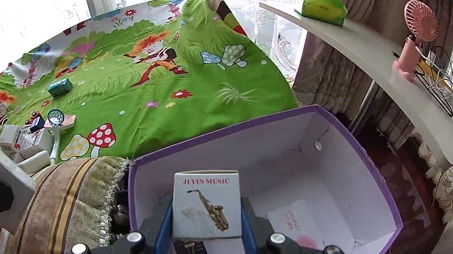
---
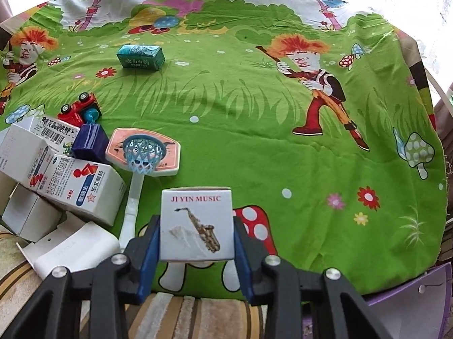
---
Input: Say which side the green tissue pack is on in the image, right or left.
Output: left
